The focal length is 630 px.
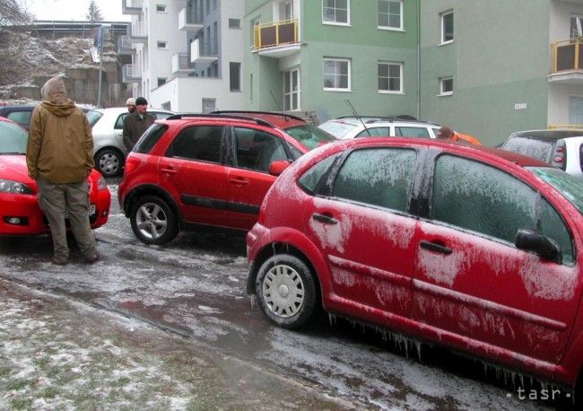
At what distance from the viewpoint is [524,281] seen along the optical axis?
3711mm

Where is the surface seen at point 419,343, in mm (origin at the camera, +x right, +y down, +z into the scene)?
(869, 936, 4305)

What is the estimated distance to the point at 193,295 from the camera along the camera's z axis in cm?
580

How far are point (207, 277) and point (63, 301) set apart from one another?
5.24 ft

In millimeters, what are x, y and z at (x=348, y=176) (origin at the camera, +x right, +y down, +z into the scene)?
(430, -220, 4785)

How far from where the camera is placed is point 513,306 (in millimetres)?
3750

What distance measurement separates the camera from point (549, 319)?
142 inches

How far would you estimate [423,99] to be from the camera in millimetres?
29641

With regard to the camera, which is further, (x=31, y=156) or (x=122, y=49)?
(x=122, y=49)

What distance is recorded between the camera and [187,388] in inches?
145

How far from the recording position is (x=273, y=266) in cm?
504

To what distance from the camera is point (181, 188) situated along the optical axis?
7477 mm

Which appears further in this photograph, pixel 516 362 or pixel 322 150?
pixel 322 150

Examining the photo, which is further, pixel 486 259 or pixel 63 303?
pixel 63 303

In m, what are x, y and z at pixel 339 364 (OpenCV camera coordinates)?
(0.33, 1.10, 4.39)

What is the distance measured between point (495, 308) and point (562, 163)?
5788mm

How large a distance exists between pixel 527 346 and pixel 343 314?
4.47 ft

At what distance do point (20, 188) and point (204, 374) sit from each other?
12.7 ft

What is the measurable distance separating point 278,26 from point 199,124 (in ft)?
75.2

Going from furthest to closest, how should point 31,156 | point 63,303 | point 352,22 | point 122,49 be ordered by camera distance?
1. point 122,49
2. point 352,22
3. point 31,156
4. point 63,303

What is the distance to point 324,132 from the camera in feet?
27.8

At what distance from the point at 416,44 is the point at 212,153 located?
973 inches

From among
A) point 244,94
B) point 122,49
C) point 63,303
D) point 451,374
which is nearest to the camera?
point 451,374
